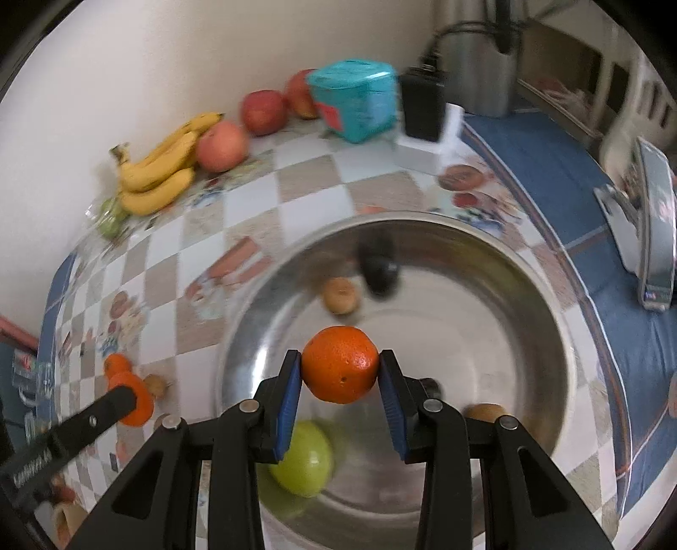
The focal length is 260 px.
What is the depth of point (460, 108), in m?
0.224
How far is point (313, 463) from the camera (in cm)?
12.2
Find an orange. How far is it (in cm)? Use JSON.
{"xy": [341, 364], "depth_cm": 10.6}
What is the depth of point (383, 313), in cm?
18.2
